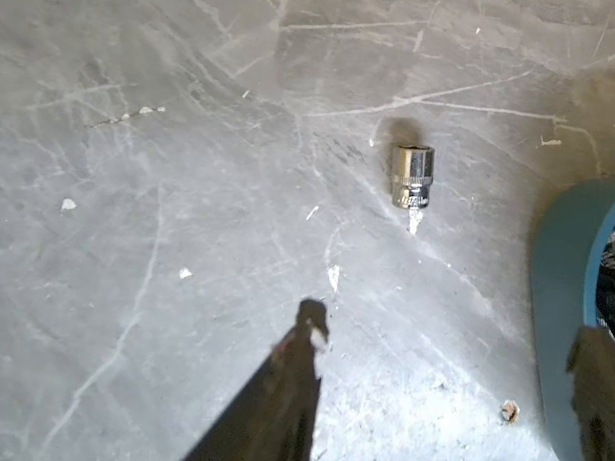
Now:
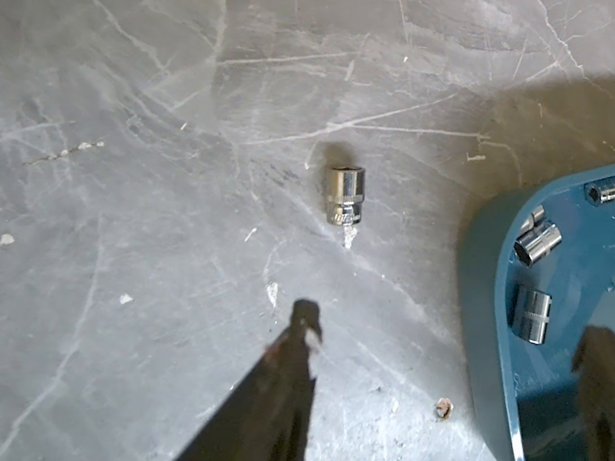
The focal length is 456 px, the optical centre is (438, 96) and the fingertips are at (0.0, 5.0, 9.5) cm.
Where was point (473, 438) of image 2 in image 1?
[540, 445]
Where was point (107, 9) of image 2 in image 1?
out of view
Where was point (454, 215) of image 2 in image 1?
[526, 204]
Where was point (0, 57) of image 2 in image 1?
[62, 13]
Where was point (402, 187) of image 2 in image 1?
[471, 170]
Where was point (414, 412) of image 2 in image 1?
[478, 413]
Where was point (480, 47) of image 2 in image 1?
[559, 21]
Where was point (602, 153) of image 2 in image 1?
out of view
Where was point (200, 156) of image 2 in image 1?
[262, 127]
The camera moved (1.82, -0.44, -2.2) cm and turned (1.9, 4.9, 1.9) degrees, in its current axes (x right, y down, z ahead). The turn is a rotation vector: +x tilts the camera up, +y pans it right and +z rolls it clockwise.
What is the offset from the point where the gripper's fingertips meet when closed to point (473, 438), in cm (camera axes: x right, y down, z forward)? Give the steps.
Match in image 1: (540, 445)
Lens distortion: small
With the camera's turn undone = (540, 445) rotated by (-1.9, -4.9, -1.9) degrees = (514, 460)
Disparity in x = 514 - 473 = 41 px
Pixels from centre = 514 - 438 = 76 px
Depth = (focal length × move right - pixels from centre × move ahead) / disparity = (456 × 1.82 - 76 × (-2.2)) / 41 = (829.92 - (-167.2)) / 41 = 997.12 / 41 = 24.3 cm
Right of the camera ≈ 1.8 cm
Down from the camera ≈ 17.1 cm
Offset = (right, down, depth) - fingertips = (1.8, 17.1, 24.3) - (0.0, 5.0, 9.5) = (1.8, 12.1, 14.8) cm
Between the fingers? no
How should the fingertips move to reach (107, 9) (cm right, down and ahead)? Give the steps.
Match in image 1: out of view, so can't triangulate
Depth ≈ 20.6 cm
Right of the camera ≈ -15.0 cm
Down from the camera ≈ -3.6 cm
Offset = (right, down, depth) - fingertips = (-15.0, -3.6, 20.6) - (0.0, 5.0, 9.5) = (-15.0, -8.6, 11.1) cm
Between the fingers? no
